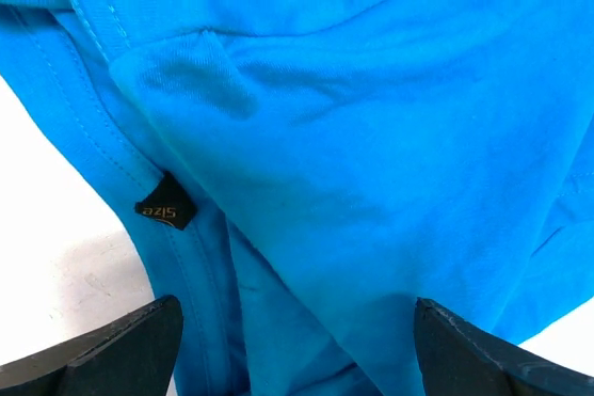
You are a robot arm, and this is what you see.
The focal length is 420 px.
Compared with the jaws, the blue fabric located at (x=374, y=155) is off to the right.
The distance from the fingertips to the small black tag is 5.5 cm.
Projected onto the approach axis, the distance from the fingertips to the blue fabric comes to 3.4 cm.
